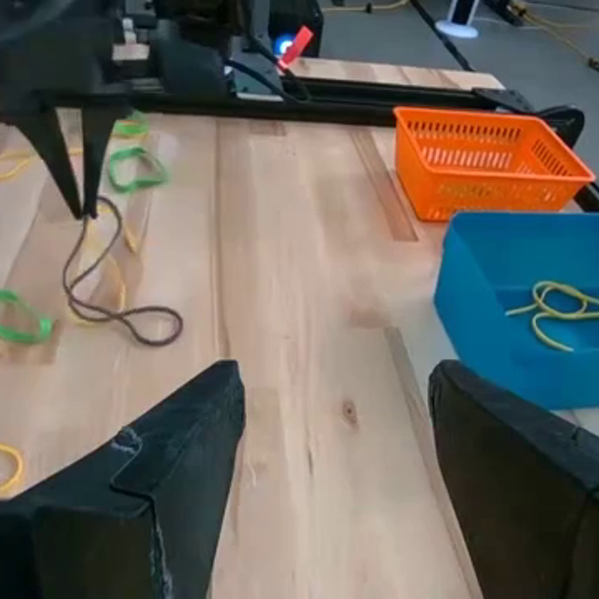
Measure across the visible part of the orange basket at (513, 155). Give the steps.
Actual size ≈ 15.9 cm
Opposite edges: (396, 164), (583, 164)
Size in pixels = 583 − 396 = 187 px
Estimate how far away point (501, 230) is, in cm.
38.0
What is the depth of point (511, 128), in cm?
52.8
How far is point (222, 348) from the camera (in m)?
0.339
